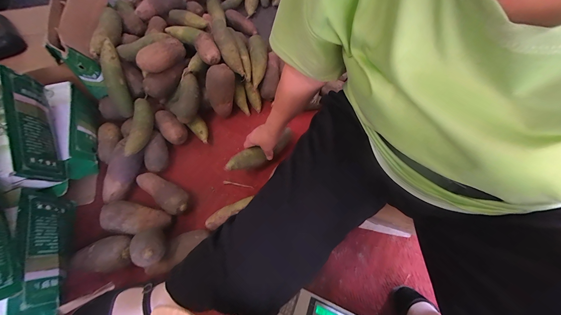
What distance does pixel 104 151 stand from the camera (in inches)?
28.11

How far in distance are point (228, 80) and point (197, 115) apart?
15.1cm

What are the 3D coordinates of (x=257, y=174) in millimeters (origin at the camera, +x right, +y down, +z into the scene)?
(-71, 52, 726)

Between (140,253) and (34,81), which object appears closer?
(140,253)

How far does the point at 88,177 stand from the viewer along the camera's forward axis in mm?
701

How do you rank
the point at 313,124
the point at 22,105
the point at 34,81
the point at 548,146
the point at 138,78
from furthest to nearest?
1. the point at 138,78
2. the point at 34,81
3. the point at 22,105
4. the point at 313,124
5. the point at 548,146

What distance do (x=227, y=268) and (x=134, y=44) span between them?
80.5 cm

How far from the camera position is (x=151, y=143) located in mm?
717

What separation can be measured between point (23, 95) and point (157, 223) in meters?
0.433

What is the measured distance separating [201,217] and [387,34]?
0.619 metres

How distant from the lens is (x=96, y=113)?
77.3 cm

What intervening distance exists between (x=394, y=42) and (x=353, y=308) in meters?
0.572

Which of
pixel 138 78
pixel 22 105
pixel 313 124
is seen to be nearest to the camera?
pixel 313 124

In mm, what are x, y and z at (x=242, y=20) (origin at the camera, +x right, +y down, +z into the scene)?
(-158, -571, 992)

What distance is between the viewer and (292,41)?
1.094ft

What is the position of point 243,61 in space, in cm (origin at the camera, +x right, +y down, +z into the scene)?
(-11.7, -30.5, 75.7)

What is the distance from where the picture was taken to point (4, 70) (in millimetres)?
527

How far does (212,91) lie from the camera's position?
2.417 ft

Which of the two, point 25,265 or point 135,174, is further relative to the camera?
point 135,174

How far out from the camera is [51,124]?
62.5cm

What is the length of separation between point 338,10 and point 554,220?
34.7 cm

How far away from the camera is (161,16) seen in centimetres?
89.3

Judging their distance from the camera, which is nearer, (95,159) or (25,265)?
(25,265)
